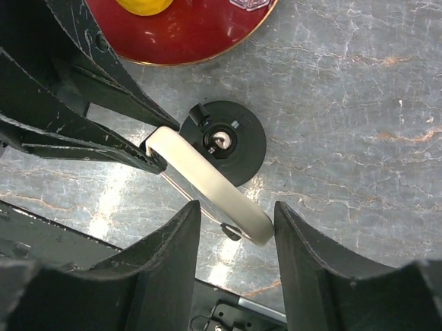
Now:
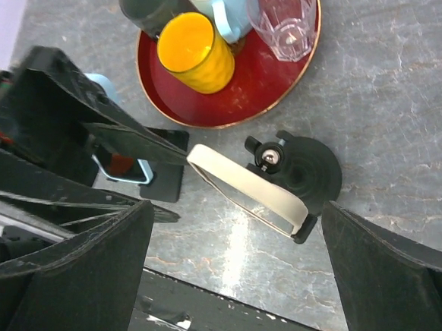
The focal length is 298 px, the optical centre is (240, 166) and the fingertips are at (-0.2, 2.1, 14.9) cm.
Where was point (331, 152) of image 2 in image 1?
[260, 125]
